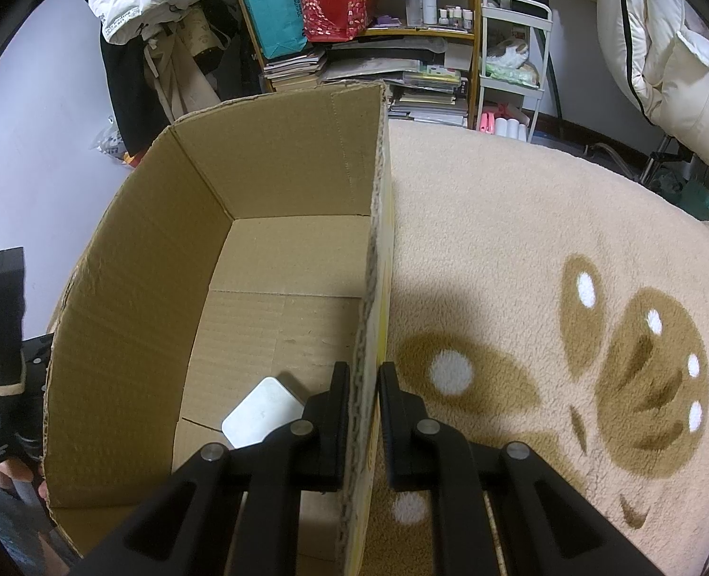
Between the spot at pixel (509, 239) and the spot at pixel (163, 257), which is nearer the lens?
The spot at pixel (163, 257).
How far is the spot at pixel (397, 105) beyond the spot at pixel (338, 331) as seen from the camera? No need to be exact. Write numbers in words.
Sixty-six centimetres.
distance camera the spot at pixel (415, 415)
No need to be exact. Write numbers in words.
Eight centimetres.
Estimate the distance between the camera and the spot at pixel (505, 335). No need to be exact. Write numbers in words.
Seventeen centimetres.
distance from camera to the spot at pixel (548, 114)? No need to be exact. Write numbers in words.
Eighty-four centimetres.
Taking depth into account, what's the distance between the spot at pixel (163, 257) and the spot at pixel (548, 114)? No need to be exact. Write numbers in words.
One hundred thirty-three centimetres.
